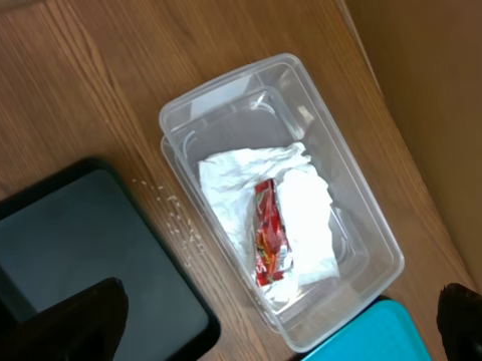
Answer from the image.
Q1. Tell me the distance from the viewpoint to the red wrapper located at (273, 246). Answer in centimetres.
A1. 41.9

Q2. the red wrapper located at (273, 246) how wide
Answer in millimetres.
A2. 39

